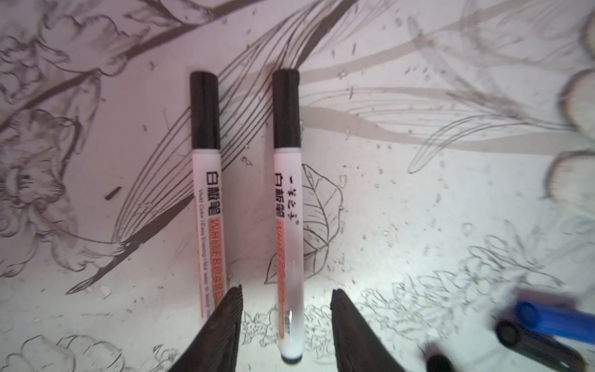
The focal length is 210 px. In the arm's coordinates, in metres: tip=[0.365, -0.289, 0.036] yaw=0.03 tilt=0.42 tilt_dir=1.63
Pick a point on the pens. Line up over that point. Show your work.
Pens: at (288, 224)
Spot straight below the gripper: (287, 289)
Offset right in the picture ≈ 0.001 m
Offset up in the picture ≈ 0.031 m
Picture right, in the arm's axes = (cos(yaw), sin(yaw)) = (cos(0.03), sin(0.03)) = (1.000, 0.030)
Picture up, in the arm's axes = (-sin(yaw), cos(yaw)) = (-0.030, 1.000)
Move = offset right * picture right + offset up * picture up = 0.001 * (1.000, 0.030) + 0.031 * (-0.030, 1.000) = (0.000, 0.031) m
New position = tip + move = (0.365, -0.289) + (0.000, 0.031) = (0.365, -0.258) m
Distance to move = sqrt(0.000^2 + 0.031^2) = 0.031 m
Lined up to begin with (within 0.02 m)? 0.031 >= 0.02, so no
